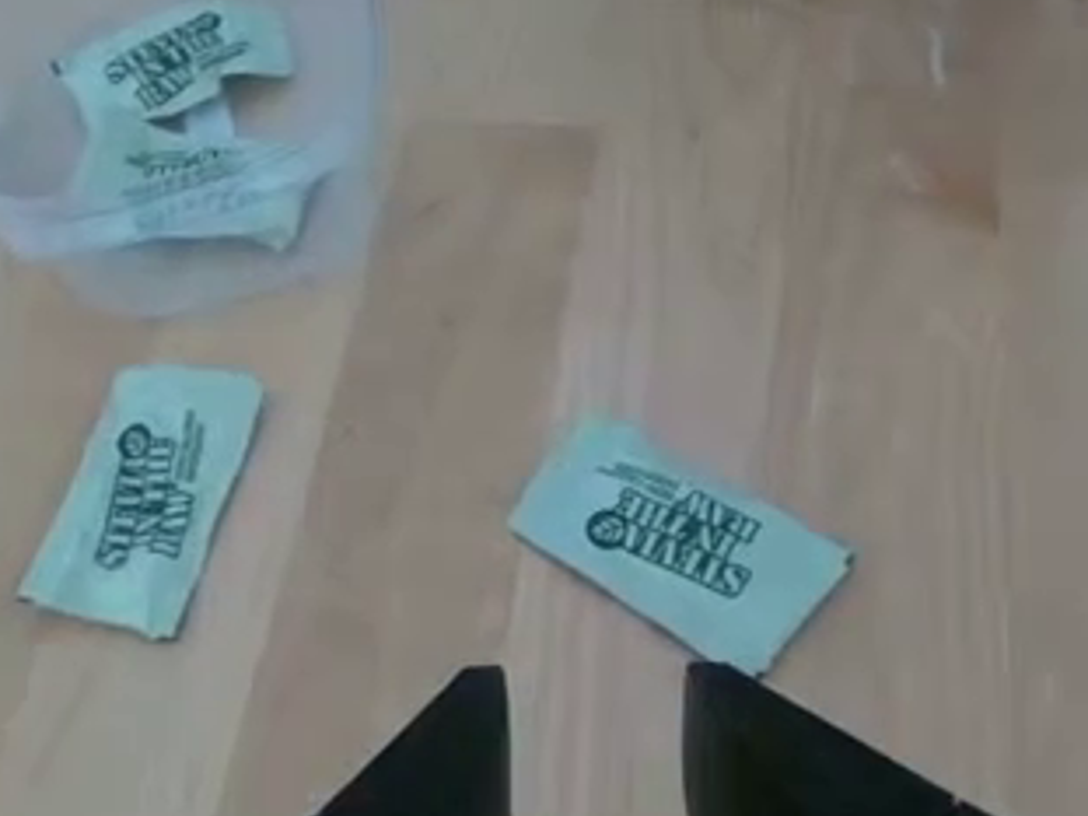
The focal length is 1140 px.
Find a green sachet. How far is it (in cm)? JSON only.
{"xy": [117, 562], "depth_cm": 23.2}
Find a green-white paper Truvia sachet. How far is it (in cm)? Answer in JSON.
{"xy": [701, 555], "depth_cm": 21.9}
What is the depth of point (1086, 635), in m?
0.206
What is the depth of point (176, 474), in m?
0.240
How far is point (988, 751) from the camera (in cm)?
19.8
